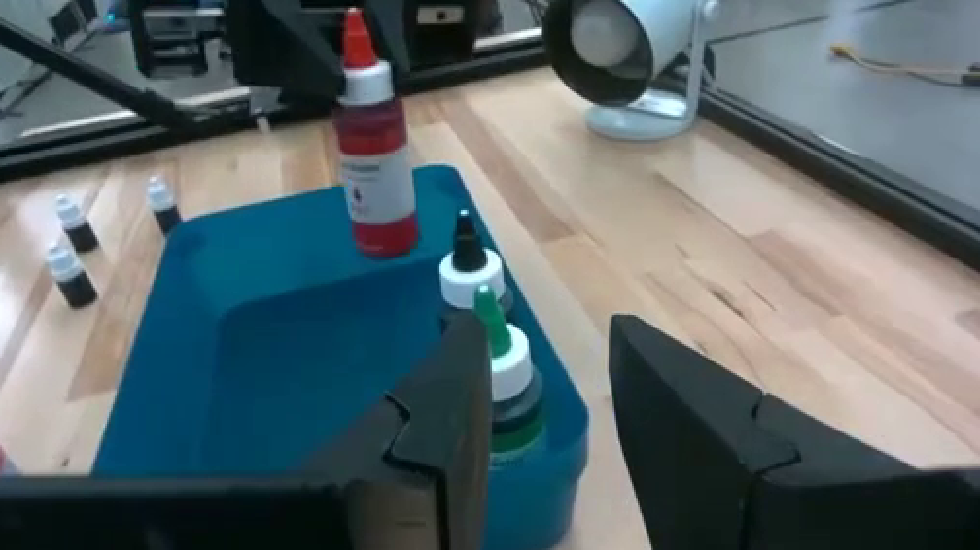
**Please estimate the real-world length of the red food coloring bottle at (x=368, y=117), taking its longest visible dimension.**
approx. 11.9cm

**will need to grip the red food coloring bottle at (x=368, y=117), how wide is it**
approx. 3.2cm

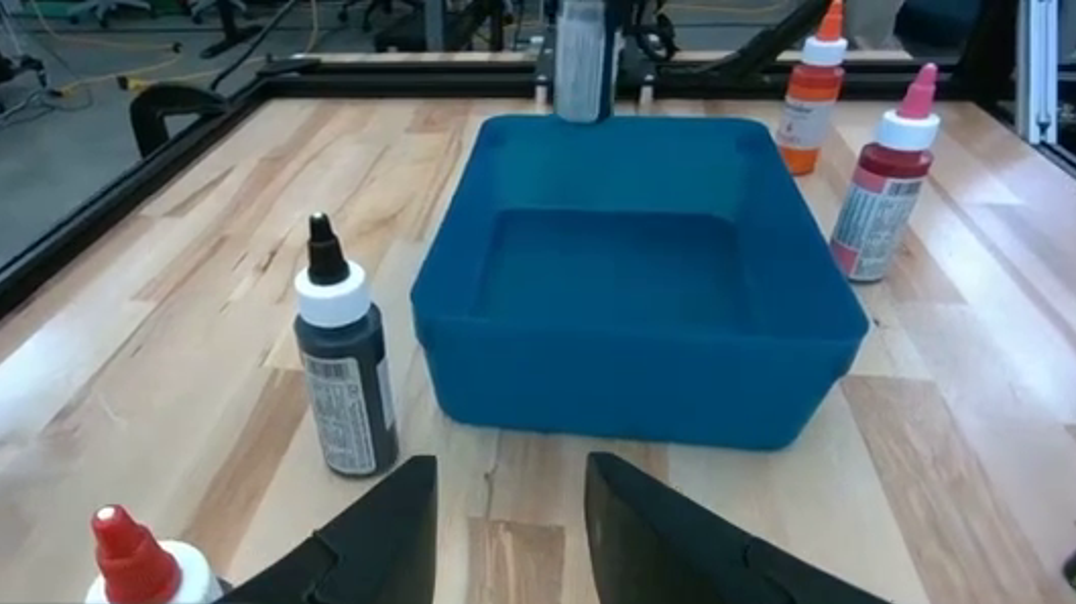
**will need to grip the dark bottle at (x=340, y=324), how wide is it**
approx. 3.3cm

